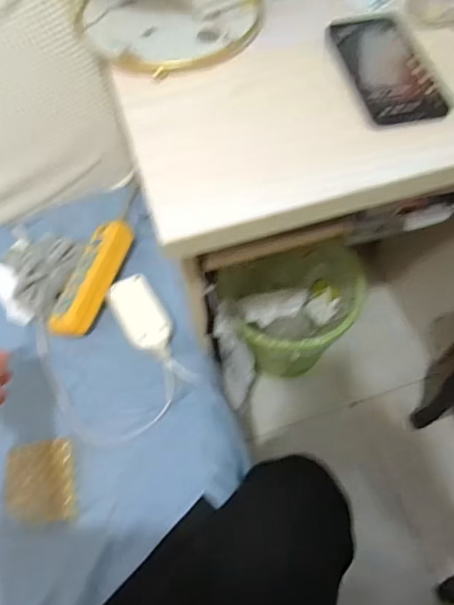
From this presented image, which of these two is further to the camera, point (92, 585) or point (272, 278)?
point (272, 278)

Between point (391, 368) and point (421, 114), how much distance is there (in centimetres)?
84.1

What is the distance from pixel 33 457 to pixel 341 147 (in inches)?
18.59

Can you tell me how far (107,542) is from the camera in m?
0.521

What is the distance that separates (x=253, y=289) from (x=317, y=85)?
2.091 ft

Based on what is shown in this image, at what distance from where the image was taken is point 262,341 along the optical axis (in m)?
0.828

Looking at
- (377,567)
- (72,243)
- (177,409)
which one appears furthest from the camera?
(377,567)

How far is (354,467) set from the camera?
1011 mm

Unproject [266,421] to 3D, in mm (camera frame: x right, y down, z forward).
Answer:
(86, 261, 1064)

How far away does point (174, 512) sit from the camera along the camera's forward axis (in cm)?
53.1

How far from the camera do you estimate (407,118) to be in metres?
0.425

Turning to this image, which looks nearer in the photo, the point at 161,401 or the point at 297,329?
the point at 161,401

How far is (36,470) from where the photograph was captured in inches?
21.82

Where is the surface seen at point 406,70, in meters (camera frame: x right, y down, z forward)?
(0.167, -0.216, 0.449)

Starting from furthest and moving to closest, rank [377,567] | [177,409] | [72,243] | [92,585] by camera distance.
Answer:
[377,567], [72,243], [177,409], [92,585]

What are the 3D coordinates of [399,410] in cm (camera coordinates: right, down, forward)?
(41.4, 26.0, 116.9)

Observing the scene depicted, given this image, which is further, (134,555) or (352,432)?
(352,432)

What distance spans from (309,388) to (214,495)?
1.859ft

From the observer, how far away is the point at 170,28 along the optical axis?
1.640ft

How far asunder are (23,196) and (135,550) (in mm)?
491

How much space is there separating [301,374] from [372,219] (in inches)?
24.88

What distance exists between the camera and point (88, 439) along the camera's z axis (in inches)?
22.77

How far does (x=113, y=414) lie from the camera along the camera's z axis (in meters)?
0.590
